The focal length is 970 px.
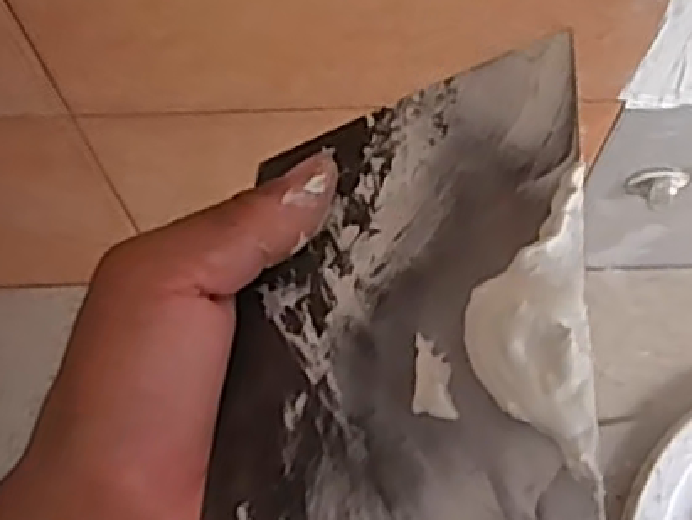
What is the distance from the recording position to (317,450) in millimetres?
229

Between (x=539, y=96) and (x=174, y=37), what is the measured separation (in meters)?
0.236

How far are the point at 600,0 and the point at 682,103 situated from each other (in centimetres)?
11.9

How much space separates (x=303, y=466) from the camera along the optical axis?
0.228 meters

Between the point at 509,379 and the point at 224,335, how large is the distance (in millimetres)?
79

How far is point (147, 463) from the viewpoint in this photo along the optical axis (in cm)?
23.3

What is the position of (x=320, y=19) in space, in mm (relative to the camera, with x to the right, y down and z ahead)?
(-11, -108, 439)

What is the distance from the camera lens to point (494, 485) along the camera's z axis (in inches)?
8.03

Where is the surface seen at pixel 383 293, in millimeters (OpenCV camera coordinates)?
(9, 9, 245)

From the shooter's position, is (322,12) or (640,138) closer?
(322,12)

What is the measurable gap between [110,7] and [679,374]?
50.9 cm

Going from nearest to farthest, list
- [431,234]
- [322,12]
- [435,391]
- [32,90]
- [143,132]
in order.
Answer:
1. [435,391]
2. [431,234]
3. [322,12]
4. [32,90]
5. [143,132]

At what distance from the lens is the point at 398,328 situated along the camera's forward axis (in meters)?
0.237

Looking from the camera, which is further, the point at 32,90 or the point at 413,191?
the point at 32,90

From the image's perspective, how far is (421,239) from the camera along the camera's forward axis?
250 millimetres

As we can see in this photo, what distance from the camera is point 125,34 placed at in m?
0.440

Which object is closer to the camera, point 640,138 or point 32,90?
point 32,90

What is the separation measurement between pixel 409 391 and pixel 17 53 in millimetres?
312

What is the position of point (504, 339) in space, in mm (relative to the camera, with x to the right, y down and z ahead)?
(34, 17, 211)

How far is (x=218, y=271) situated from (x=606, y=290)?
57.1 cm

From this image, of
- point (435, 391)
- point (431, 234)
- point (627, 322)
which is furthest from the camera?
point (627, 322)

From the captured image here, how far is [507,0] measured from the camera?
42.7cm

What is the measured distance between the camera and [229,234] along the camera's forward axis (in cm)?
25.0
